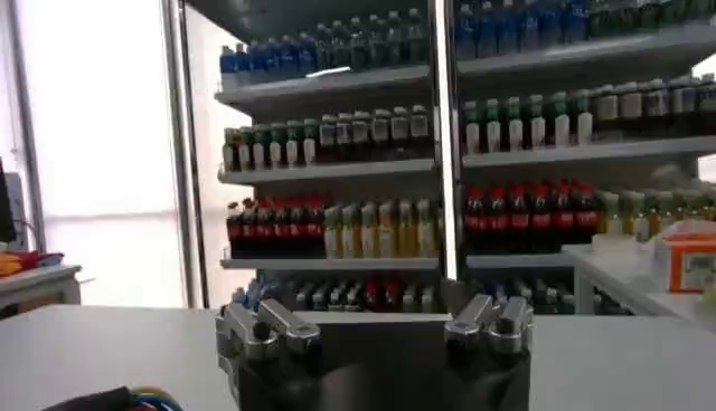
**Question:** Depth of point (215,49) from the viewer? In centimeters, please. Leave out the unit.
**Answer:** 218.1

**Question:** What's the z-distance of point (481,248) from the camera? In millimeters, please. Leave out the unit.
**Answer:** 1315

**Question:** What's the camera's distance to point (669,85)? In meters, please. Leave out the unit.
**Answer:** 1.176

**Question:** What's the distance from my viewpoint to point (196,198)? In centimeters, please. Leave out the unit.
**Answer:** 145.7

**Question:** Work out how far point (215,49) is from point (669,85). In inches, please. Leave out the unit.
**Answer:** 86.0

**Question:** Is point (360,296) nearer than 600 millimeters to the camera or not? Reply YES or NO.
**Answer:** NO

